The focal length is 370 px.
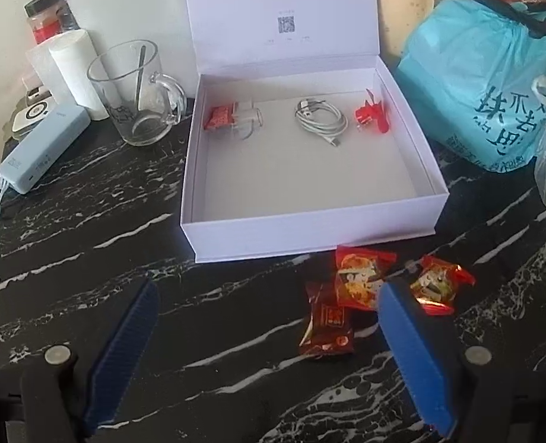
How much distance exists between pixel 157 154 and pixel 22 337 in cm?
26.4

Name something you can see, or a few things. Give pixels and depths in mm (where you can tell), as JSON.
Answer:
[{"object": "coiled white cable", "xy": [321, 120]}, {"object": "red fan", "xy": [368, 112], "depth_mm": 387}, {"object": "small red packet", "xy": [220, 118], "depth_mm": 392}, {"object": "open white box", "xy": [312, 232], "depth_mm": 304}]

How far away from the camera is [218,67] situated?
405mm

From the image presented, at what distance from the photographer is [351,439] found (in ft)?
0.766

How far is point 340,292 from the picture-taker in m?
0.275

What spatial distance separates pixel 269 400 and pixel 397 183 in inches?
9.47

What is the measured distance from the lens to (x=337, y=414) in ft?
0.807

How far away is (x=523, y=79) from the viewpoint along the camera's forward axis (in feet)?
0.824

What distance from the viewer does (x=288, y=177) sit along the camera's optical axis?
37.6 cm

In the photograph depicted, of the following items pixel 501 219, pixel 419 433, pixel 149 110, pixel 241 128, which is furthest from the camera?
pixel 241 128

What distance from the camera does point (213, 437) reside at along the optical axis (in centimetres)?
24.3

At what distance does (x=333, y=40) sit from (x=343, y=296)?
0.968ft

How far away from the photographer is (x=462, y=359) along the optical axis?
0.076 meters

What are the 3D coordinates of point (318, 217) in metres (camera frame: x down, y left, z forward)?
(-0.003, -0.036, 0.285)

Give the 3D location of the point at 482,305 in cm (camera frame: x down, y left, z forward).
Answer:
(7.9, -18.3, 27.8)

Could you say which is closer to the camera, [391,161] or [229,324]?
[229,324]

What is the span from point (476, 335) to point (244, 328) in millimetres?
196

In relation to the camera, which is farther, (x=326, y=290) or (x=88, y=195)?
(x=88, y=195)
